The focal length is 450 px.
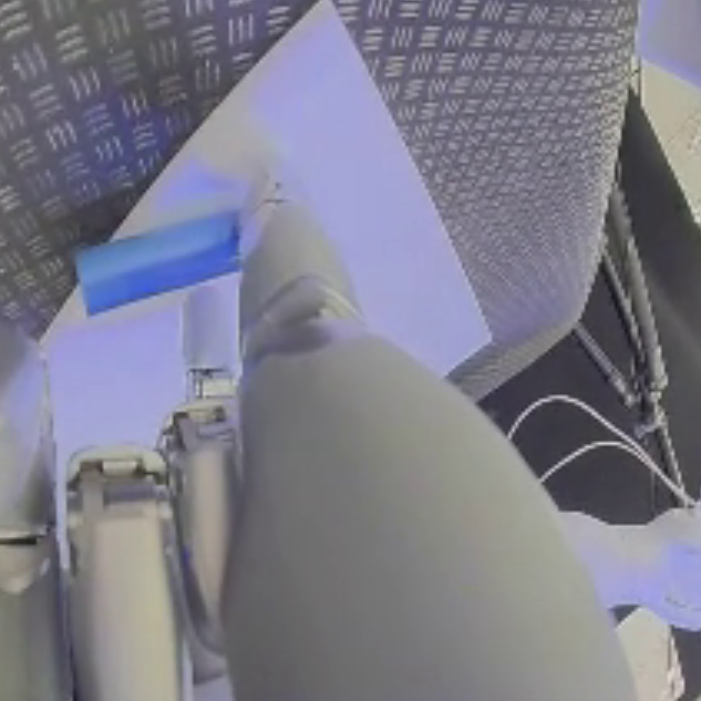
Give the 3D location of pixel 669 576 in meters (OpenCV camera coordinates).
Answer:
(0.376, 0.200, 0.426)

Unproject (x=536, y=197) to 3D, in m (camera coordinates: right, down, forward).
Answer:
(0.101, -0.067, 0.231)

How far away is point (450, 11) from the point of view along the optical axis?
114mm

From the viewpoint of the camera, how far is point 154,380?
7.11 inches

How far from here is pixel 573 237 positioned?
31.0 cm

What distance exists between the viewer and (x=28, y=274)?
110mm

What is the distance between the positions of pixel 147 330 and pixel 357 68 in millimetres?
102

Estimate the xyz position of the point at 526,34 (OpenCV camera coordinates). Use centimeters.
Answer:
(5.9, -8.4, 13.1)

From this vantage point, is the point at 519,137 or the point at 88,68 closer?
the point at 88,68

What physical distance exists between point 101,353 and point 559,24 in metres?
0.19

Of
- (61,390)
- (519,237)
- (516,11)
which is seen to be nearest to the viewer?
(516,11)

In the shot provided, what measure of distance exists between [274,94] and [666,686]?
148.8cm

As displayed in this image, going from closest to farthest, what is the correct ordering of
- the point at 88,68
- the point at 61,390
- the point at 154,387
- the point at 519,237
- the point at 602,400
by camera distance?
the point at 88,68, the point at 61,390, the point at 154,387, the point at 519,237, the point at 602,400

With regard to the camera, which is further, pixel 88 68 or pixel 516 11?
pixel 516 11

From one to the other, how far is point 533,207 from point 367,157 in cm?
13.6

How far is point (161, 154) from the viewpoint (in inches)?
4.28

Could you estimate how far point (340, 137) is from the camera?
133 mm

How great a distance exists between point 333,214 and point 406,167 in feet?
0.10

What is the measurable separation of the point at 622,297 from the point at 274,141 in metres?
0.82

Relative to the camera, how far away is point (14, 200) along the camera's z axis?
9.2 centimetres

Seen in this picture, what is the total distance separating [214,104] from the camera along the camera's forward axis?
0.11 meters

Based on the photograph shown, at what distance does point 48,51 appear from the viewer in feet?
0.24

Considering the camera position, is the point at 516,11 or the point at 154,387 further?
the point at 154,387
